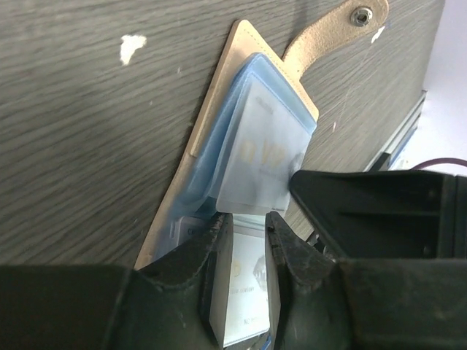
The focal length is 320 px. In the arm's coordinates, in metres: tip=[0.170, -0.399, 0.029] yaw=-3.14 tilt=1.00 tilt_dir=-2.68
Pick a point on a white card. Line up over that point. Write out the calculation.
White card: pixel (271, 138)
Spot straight below the gripper: (239, 211)
Gap right in the picture ≈ 0.028 m
Gap up in the picture ≈ 0.029 m
Picture right, in the arm's axes = (cos(yaw), sin(yaw)) = (cos(-3.14), sin(-3.14)) = (-1.000, -0.002)
Picture up, in the arm's axes = (-sin(yaw), cos(yaw)) = (0.002, -1.000)
Move = gap right × picture right + gap up × picture up = 0.028 × (-1.000, -0.002) + 0.029 × (0.002, -1.000) = (-0.028, -0.029) m
Target = tip + move = (0.170, -0.399) + (-0.028, -0.029) = (0.142, -0.428) m
Distance to move = √((-0.028)² + (-0.029)²) = 0.040 m
Lined up before moving (within 0.02 m)? 0.040 ≥ 0.02, so no
